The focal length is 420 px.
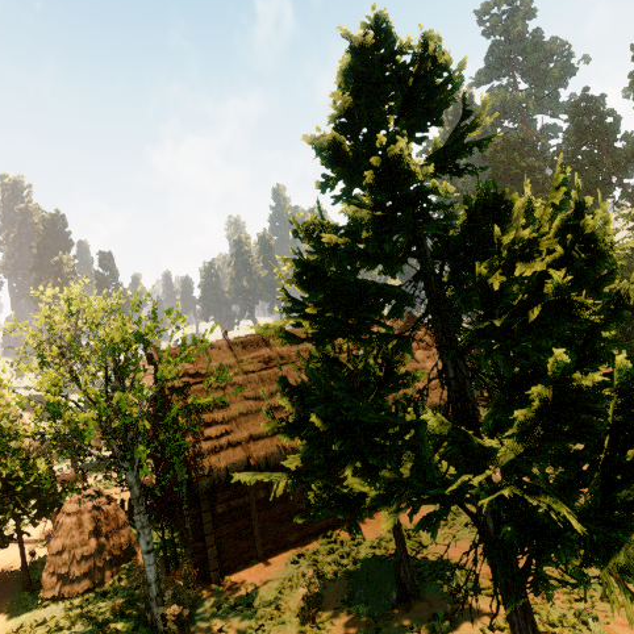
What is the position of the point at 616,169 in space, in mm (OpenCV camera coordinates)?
(38412, -19514, 56547)

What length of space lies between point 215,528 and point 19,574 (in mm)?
9312

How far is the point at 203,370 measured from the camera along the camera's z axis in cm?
1795

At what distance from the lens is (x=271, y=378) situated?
18.5 m

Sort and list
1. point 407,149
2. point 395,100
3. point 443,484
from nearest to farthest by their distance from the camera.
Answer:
point 407,149 < point 395,100 < point 443,484

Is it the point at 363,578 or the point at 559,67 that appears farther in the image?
the point at 559,67

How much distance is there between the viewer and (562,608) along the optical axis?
1155 centimetres

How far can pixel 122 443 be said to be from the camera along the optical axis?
1111 cm

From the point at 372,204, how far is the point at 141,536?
1208cm

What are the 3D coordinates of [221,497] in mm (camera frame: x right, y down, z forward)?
(-3405, 6233, 15194)

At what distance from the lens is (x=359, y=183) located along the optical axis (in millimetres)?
6571

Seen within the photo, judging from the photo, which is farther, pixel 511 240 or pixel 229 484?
pixel 229 484

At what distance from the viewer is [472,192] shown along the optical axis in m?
71.2

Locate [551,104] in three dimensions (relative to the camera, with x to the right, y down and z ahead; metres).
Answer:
(41.23, -37.95, 75.08)

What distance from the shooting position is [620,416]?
13.1 ft

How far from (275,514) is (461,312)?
39.9ft

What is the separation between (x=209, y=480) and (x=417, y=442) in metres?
10.4

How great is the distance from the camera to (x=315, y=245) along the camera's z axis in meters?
6.22

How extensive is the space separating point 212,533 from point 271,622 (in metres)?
3.44

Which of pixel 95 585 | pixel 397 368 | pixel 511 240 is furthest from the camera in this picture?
pixel 95 585

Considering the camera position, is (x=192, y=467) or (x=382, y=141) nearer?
(x=382, y=141)

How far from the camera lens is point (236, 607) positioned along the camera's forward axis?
13.2 meters

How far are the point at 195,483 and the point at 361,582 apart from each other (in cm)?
570
